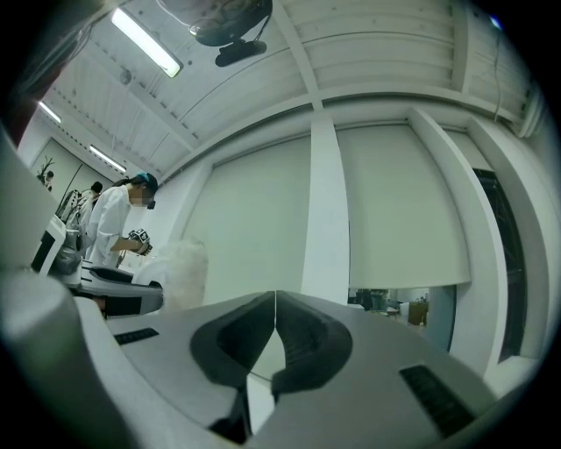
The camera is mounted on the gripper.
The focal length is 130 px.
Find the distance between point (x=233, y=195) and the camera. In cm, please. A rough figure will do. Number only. 135
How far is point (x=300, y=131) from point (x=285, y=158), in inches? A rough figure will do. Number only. 15
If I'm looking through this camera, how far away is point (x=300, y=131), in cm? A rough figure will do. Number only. 129
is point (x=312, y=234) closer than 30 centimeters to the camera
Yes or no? no
